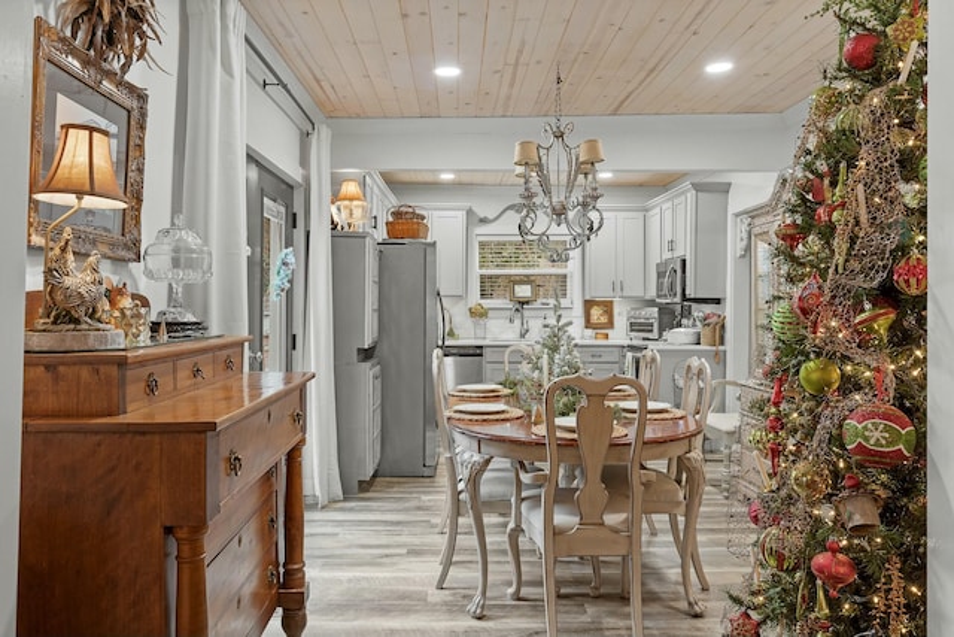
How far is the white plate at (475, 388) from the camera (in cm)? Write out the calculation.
Edges: (453, 389), (504, 389)
Real size ≈ 29.6 cm
Size in pixels = 504 - 453 = 51 px
Focal length ≈ 700 px
Depth = focal length × real size / size in pixels = 700 × 29.6 / 51 = 406.3 cm
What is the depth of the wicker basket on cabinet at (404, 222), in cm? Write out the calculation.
Edges: (385, 222), (427, 222)
Real size ≈ 32.4 cm
Size in pixels = 427 - 385 = 42 px
Depth = focal length × real size / size in pixels = 700 × 32.4 / 42 = 540.0 cm
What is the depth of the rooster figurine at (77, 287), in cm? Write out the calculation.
Edges: (95, 251), (95, 328)
Real size ≈ 16.7 cm
Size in pixels = 328 - 251 = 77 px
Depth = focal length × real size / size in pixels = 700 × 16.7 / 77 = 151.8 cm
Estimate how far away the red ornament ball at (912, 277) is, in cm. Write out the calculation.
Edges: (914, 252), (914, 296)
Real size ≈ 8.9 cm
Size in pixels = 296 - 252 = 44 px
Depth = focal length × real size / size in pixels = 700 × 8.9 / 44 = 141.6 cm
